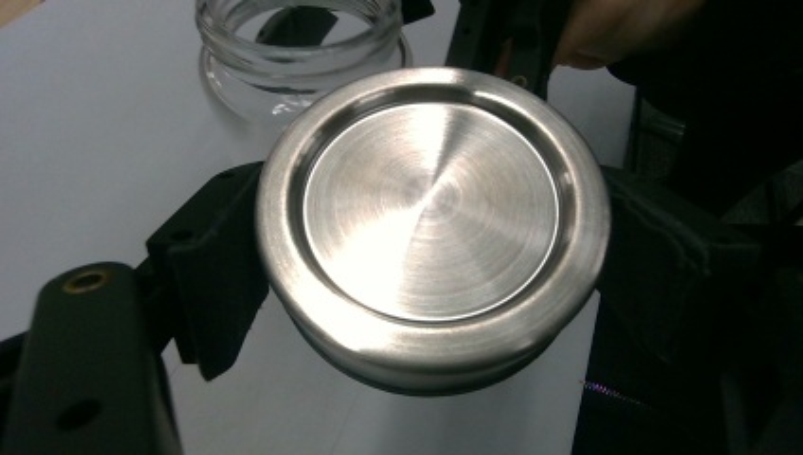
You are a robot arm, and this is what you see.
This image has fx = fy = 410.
Q1. the brushed steel lid broader than 3 cm
Answer yes or no.
A1. yes

Q2. Tell me how far into the scene the brushed steel lid sits, measured from the camera.
A2. Approximately 8.9 cm.

